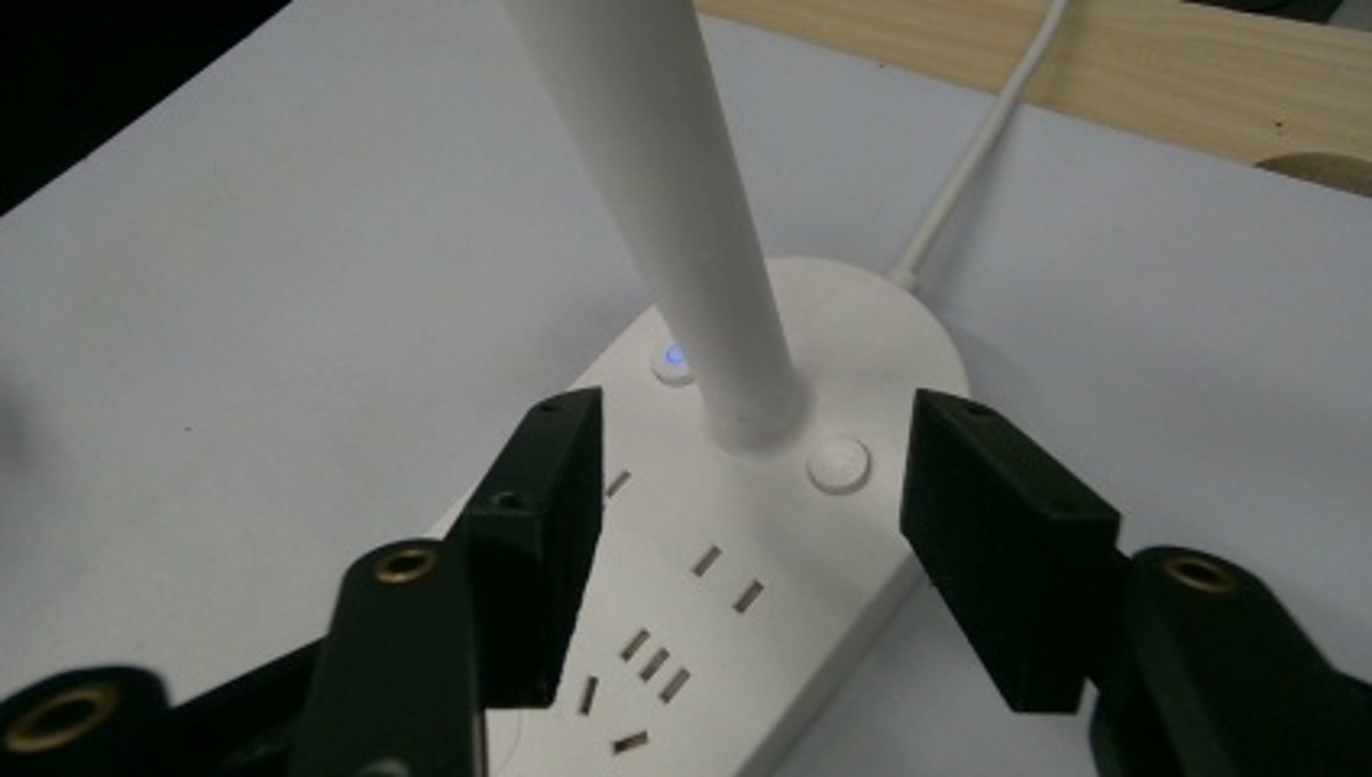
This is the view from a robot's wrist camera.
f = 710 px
Against the wooden strip, in depth from the camera, the small button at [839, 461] is closer.
The wooden strip is placed, relative to the small button, to the right in this shot.
In this shot, the vertical image direction of the wooden strip with respect to the small button is up.
